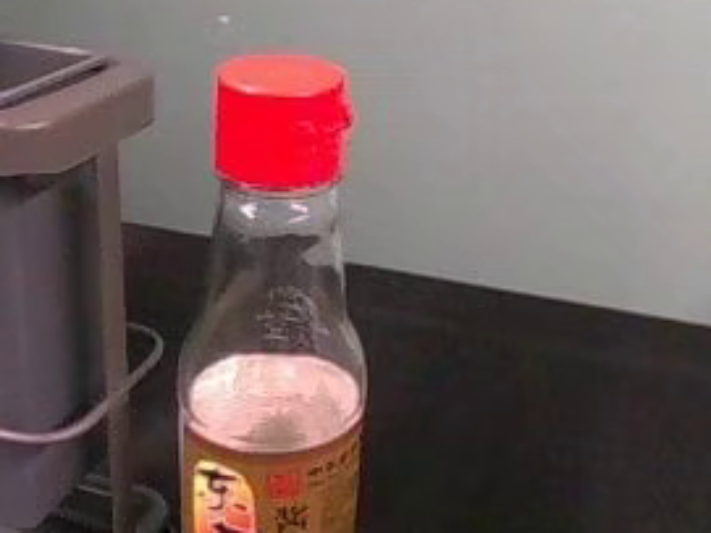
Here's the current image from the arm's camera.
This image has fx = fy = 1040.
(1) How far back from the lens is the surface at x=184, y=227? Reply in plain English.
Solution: Somewhere near 35.4 in.
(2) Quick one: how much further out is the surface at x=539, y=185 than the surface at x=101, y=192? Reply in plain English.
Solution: Depth difference is 22.0 in.
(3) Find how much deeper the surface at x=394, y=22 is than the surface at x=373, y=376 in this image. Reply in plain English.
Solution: The surface at x=394, y=22 is 13.2 in farther back.
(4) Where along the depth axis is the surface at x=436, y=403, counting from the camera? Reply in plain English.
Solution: Close to 16.7 in.
